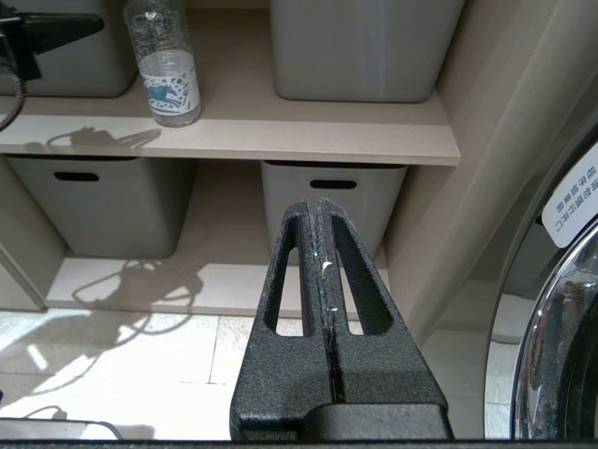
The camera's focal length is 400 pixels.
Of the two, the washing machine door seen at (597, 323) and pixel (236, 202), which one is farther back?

pixel (236, 202)

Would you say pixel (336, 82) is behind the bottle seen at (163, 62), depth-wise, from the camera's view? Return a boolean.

True

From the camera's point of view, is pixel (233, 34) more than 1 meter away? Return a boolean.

False

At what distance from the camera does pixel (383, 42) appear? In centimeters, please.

53.2

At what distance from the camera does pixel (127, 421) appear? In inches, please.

28.1

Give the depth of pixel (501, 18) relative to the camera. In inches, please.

17.5

